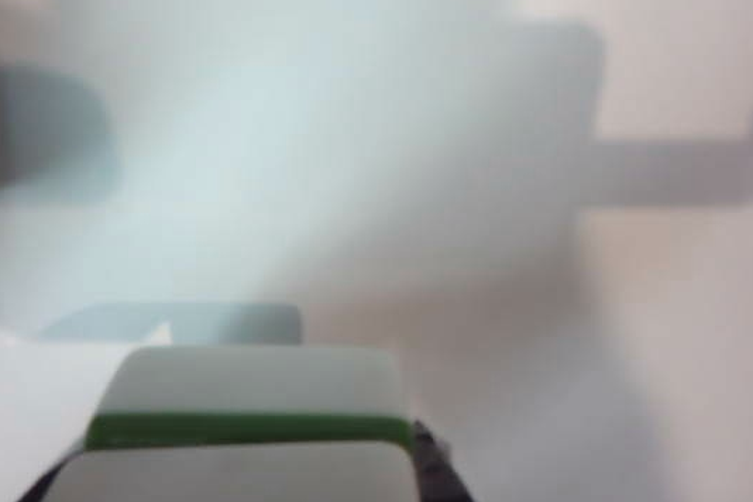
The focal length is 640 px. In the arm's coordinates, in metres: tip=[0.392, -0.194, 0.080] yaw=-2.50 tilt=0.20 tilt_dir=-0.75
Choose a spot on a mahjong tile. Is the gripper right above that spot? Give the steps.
Mahjong tile: pixel (246, 466)
Spot straight below the gripper: (284, 312)
Gap right in the image ≈ 0.001 m
Gap up in the image ≈ 0.011 m, after correcting for the viewing angle (in raw pixels, the point is below the landing spot)
Image right, in the arm's axes = (cos(yaw), sin(yaw)) = (cos(-2.50), sin(-2.50)) = (-0.801, -0.598)
Image up, in the arm's axes = (-sin(yaw), cos(yaw)) = (0.598, -0.801)
Move = gap right * image right + gap up * image up = 0.001 * (-0.801, -0.598) + 0.011 * (0.598, -0.801) = (0.006, -0.009) m
Goal = tip + move = (0.392, -0.194) + (0.006, -0.009) = (0.398, -0.203) m
Length of the move = sqrt(0.006^2 + (-0.009)^2) = 0.011 m
Lined up (within 0.02 m)? 0.011 < 0.02, so yes
